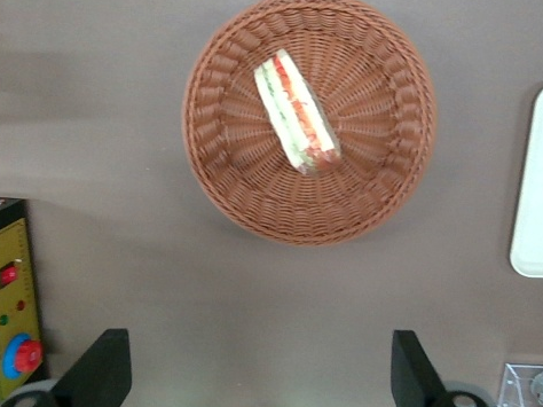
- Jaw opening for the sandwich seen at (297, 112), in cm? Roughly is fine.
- Something like 5cm.
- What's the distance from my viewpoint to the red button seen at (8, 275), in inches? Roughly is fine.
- Close to 23in.
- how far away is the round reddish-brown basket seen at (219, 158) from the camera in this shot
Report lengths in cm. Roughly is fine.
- The camera is 56cm from the round reddish-brown basket seen at (219, 158).
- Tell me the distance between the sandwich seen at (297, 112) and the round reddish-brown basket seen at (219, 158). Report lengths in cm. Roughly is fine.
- I get 14cm.
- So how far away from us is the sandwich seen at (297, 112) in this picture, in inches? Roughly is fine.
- Its depth is about 18in.
